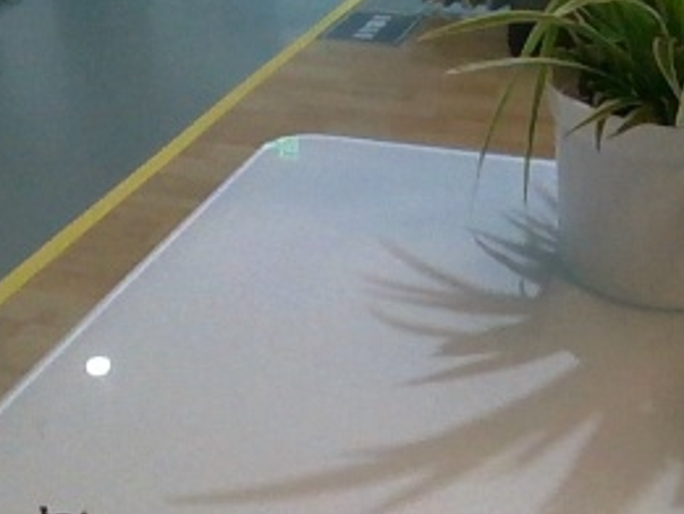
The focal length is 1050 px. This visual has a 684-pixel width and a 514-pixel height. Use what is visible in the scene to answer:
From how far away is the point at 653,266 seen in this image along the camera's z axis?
658 mm

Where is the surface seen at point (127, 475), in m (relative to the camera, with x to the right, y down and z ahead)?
(-0.110, 0.113, 0.542)

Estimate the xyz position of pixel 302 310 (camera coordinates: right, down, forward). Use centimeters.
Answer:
(-2.5, 3.6, 68.6)

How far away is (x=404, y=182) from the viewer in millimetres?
867

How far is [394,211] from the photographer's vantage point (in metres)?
0.817

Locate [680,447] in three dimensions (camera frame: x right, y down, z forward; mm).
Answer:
(184, 103, 552)

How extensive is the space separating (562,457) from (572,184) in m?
0.199

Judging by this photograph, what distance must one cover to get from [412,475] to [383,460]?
0.020 meters

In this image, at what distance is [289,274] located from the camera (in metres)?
0.729

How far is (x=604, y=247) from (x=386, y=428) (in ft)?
0.665

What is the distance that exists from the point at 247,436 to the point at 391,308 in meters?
0.158

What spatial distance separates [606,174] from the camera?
2.091ft

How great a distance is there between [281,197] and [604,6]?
0.319 metres

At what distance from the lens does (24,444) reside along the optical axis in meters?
0.566

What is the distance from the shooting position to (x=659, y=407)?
58.5cm

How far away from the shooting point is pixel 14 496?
529 millimetres

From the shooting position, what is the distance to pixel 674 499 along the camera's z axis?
20.27 inches
